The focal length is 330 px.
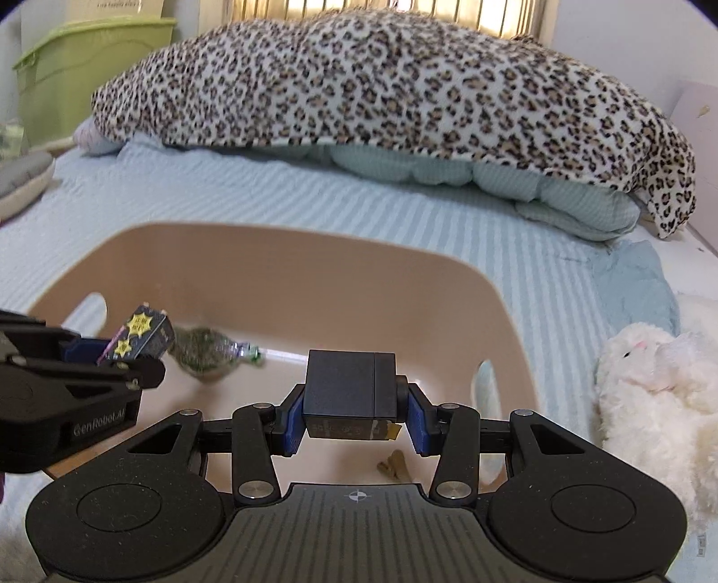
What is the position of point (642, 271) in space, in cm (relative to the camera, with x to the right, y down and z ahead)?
(51.0, -7.8, 44.0)

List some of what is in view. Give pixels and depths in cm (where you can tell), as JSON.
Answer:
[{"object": "green glittery bottle", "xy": [207, 354], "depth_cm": 25.6}, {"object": "green bin", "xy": [90, 67]}, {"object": "white plush toy", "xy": [651, 381]}, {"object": "basin", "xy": [314, 269], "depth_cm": 23.9}, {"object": "leopard-print blanket", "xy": [382, 85], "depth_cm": 49.1}, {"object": "plain black box", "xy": [350, 386], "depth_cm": 12.2}]

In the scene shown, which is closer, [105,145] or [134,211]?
[134,211]

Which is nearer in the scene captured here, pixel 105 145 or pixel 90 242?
pixel 90 242

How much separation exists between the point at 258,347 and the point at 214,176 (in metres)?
0.459

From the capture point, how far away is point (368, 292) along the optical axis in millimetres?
243

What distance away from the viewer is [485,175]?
1.921ft

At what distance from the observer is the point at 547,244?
1.677 feet

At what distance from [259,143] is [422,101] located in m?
0.343

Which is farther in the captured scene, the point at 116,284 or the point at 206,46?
the point at 206,46

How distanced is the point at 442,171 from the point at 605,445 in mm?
572

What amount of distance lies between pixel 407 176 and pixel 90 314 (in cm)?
59.7

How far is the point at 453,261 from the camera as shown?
0.217 metres

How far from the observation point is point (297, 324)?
0.270 metres

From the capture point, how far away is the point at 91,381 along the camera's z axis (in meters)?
0.102

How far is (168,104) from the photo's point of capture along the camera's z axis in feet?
1.934

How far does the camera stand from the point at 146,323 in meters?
0.175

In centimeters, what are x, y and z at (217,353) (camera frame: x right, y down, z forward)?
(-11.8, 3.3, 26.2)
